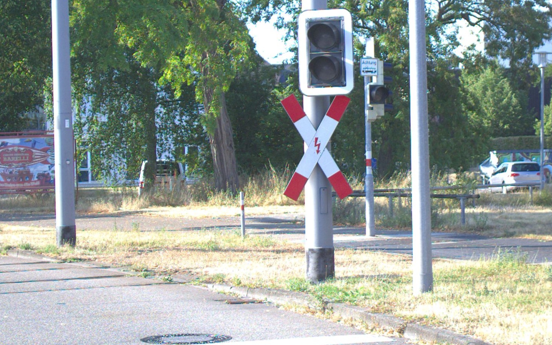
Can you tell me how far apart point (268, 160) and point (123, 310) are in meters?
32.4

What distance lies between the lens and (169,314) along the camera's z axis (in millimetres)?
13435

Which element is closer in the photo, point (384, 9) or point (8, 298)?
point (8, 298)

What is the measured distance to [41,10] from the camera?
27.9 m

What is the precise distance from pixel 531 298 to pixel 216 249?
10.2 meters

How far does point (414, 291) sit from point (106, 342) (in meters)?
4.02

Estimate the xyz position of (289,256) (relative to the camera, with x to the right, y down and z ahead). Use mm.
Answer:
(226, 1409, 22215)

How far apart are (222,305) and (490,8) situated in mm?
33854

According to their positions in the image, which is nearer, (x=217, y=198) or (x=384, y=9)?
(x=217, y=198)

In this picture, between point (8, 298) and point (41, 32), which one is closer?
point (8, 298)

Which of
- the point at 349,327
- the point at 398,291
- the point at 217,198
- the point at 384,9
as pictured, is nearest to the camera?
the point at 349,327

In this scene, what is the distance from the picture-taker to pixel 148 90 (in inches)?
1785

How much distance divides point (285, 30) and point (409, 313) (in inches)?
1222

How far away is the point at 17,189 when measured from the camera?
4137 centimetres

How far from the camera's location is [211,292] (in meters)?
15.7

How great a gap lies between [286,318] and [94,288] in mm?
4118

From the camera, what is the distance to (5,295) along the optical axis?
1580cm

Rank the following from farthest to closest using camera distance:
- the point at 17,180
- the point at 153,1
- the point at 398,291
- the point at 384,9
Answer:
the point at 384,9 → the point at 17,180 → the point at 153,1 → the point at 398,291

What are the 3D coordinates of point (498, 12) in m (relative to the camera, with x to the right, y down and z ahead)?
(7.34, -5.24, 43.24)

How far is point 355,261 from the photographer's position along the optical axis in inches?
783

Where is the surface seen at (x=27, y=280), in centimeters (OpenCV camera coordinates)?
(-336, 145, 1775)

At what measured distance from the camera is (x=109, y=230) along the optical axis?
29.1 meters

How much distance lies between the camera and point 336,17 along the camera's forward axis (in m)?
42.2
